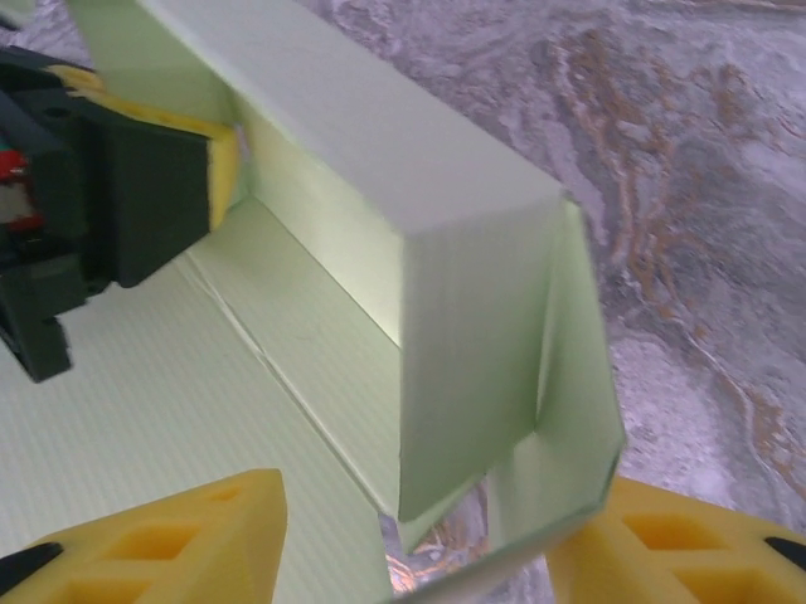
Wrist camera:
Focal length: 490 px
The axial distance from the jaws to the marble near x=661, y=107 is 180 millimetres.
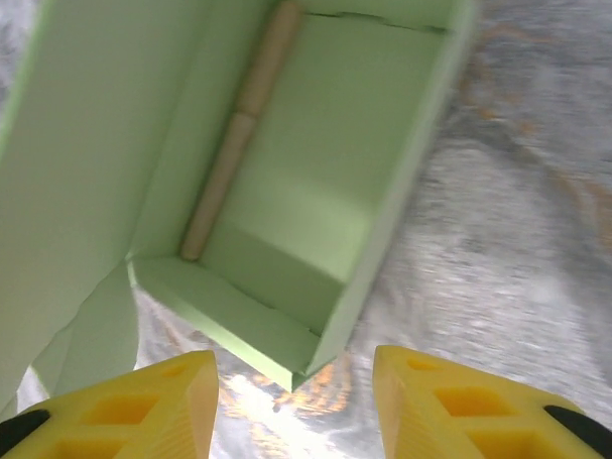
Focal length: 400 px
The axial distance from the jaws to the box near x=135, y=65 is 73 millimetres.
